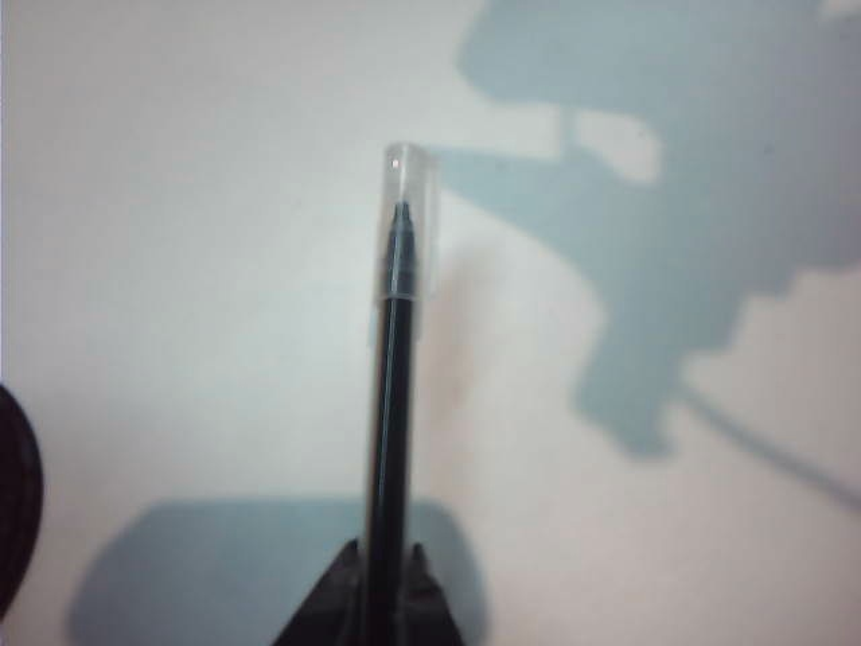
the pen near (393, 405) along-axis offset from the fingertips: 2.4 cm
